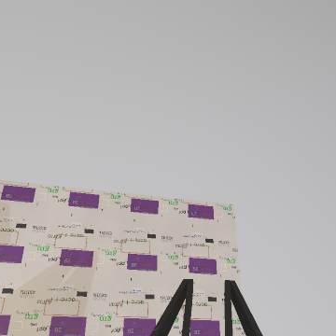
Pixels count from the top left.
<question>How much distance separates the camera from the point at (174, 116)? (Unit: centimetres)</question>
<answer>The point at (174, 116) appears at a camera distance of 46.6 centimetres.</answer>
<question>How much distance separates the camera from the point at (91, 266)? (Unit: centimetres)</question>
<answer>The point at (91, 266) appears at a camera distance of 36.3 centimetres.</answer>
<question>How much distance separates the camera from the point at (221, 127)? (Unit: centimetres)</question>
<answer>The point at (221, 127) appears at a camera distance of 47.3 centimetres.</answer>
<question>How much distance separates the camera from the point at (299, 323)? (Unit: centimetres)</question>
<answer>The point at (299, 323) appears at a camera distance of 37.3 centimetres.</answer>
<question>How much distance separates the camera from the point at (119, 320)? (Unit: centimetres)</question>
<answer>The point at (119, 320) appears at a camera distance of 34.4 centimetres.</answer>
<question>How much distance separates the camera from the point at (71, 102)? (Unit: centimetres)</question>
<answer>The point at (71, 102) appears at a camera distance of 44.6 centimetres.</answer>
